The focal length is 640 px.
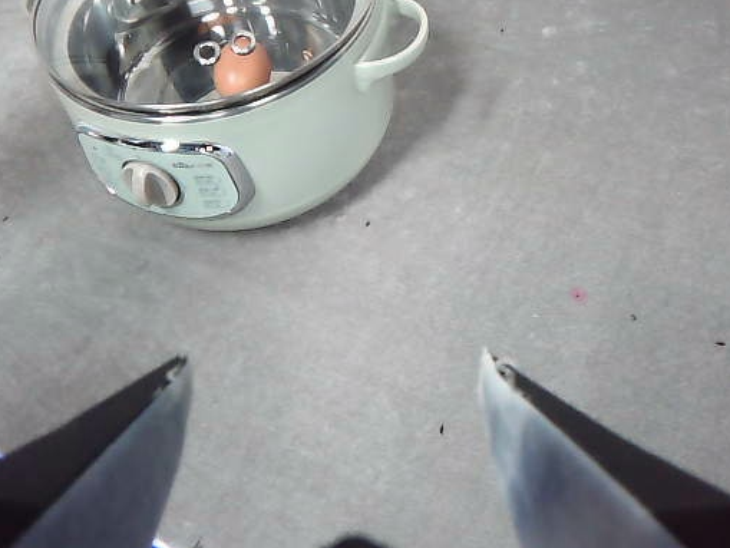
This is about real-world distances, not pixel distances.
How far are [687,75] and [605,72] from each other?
63 mm

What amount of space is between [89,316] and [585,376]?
0.345 m

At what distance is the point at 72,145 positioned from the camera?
1.812 ft

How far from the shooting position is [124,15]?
477 mm

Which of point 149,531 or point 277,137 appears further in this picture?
point 277,137

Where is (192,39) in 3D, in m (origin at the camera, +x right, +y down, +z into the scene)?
(-0.139, -0.189, 0.511)

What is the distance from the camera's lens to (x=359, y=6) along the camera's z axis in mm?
419

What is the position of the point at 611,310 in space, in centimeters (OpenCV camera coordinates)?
(16.3, 2.4, 43.6)

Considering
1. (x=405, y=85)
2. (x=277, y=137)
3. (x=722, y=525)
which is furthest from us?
(x=405, y=85)

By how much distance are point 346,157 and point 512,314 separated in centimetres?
15.8

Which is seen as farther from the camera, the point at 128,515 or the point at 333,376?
the point at 333,376

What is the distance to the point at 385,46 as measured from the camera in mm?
427

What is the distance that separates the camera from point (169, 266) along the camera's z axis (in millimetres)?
483

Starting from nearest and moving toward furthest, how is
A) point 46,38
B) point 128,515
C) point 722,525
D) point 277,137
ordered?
point 722,525, point 128,515, point 277,137, point 46,38

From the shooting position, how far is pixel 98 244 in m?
0.499

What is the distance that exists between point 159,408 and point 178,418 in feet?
0.042

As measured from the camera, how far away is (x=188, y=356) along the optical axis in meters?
0.444

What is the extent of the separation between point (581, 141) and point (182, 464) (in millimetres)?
374

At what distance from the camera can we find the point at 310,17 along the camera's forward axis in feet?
1.618

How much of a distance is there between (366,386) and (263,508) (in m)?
0.097

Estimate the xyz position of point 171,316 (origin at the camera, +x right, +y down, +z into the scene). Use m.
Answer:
(-0.139, 0.030, 0.462)

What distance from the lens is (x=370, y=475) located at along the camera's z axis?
0.397m

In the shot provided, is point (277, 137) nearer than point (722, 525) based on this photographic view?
No
